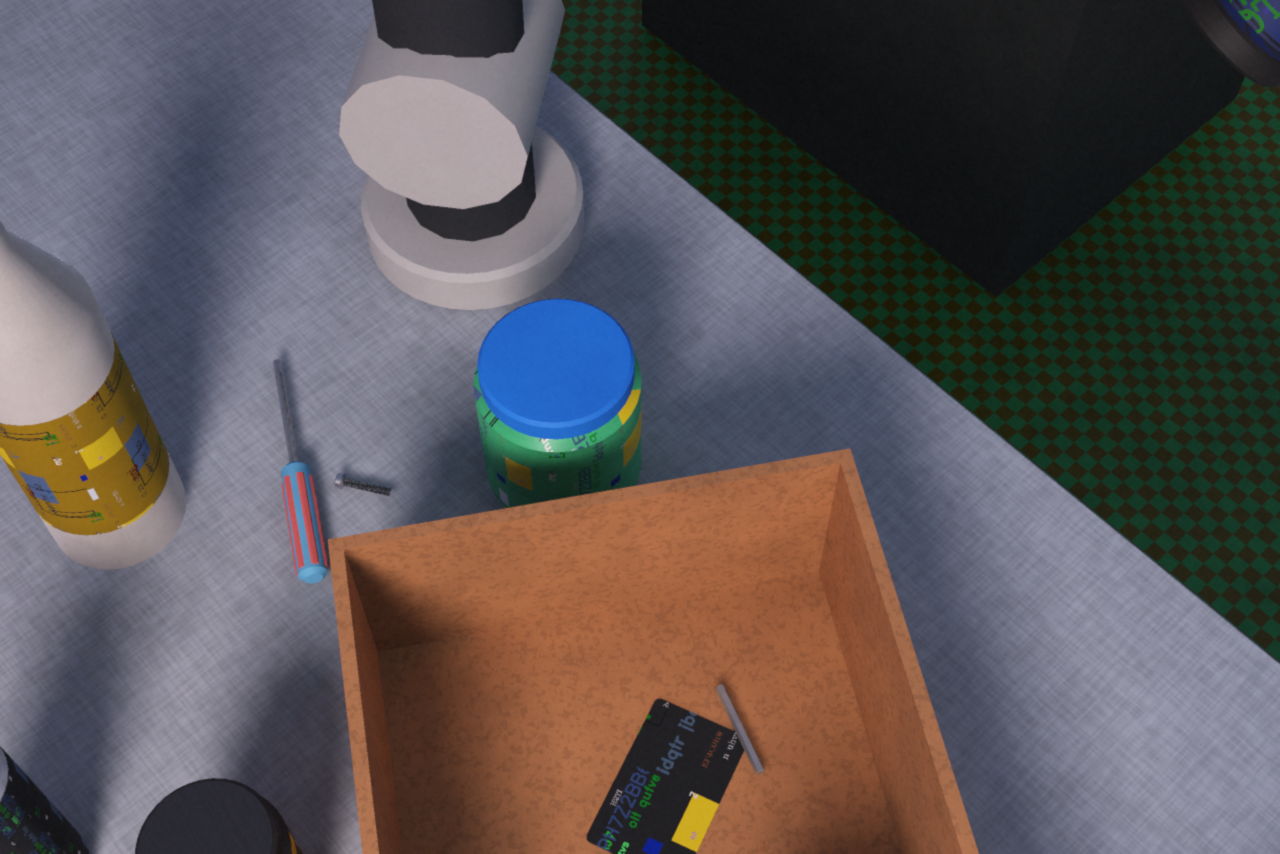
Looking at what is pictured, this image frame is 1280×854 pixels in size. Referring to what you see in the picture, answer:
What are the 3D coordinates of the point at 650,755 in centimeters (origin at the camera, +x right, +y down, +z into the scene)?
(0.5, 17.1, 84.3)

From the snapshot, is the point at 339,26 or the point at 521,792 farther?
the point at 339,26

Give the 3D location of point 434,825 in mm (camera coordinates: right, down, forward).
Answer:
(-104, 203, 824)

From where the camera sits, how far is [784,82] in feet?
6.89

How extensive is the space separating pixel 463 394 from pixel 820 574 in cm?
24.0

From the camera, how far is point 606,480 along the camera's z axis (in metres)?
0.88

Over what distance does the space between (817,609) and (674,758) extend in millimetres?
117

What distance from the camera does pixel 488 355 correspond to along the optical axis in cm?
85.1

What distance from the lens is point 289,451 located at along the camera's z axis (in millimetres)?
934

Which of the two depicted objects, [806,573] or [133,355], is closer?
[806,573]

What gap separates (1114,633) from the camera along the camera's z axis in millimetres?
884

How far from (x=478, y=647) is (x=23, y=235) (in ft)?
1.38

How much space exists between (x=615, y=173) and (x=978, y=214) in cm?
99.2

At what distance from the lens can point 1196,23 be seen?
0.77 meters

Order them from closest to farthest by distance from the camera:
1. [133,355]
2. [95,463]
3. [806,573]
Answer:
[95,463], [806,573], [133,355]

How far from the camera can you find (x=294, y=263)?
3.352 ft

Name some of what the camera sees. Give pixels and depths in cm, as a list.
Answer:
- bolt (361,485): 92.7 cm
- screwdriver (300,501): 91.0 cm

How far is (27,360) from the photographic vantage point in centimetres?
74.6
